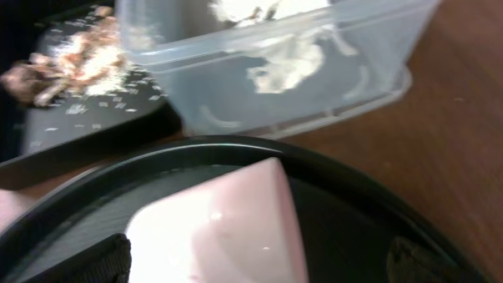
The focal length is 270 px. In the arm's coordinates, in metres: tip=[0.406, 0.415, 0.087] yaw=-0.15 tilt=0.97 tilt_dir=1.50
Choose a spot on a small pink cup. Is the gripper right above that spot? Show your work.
Small pink cup: at (218, 242)
Going straight down, the gripper lands at: (266, 264)
Offset right in the picture ≈ -0.024 m
Offset up in the picture ≈ 0.010 m
Picture right, in the arm's axes = (cos(yaw), sin(yaw)) = (cos(-0.15), sin(-0.15)) = (0.989, -0.149)
Picture up, in the arm's axes = (-sin(yaw), cos(yaw)) = (0.149, 0.989)
Move = offset right × picture right + offset up × picture up = -0.024 × (0.989, -0.149) + 0.010 × (0.149, 0.989) = (-0.022, 0.013) m
Target = tip + move = (0.406, 0.415) + (-0.022, 0.013) = (0.384, 0.428) m
Distance to move = √((-0.022)² + 0.013²) = 0.026 m
Lined up (within 0.02 m)? 0.026 ≥ 0.02, so no
